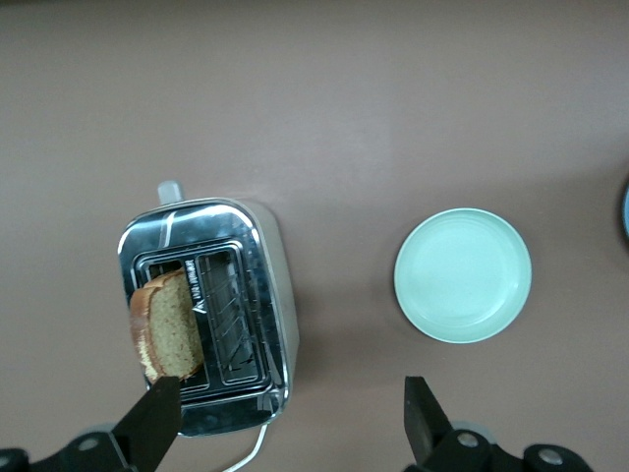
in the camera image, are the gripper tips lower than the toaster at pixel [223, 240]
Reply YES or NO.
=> YES
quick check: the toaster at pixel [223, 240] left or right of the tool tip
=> Left
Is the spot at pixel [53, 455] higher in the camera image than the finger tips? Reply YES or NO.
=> NO
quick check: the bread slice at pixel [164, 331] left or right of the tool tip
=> Left
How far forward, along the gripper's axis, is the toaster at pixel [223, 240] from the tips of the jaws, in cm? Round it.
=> 23 centimeters
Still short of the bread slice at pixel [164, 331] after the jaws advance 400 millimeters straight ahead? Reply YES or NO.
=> NO
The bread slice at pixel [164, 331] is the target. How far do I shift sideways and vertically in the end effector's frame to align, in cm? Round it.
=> Left by 14 centimeters, down by 4 centimeters
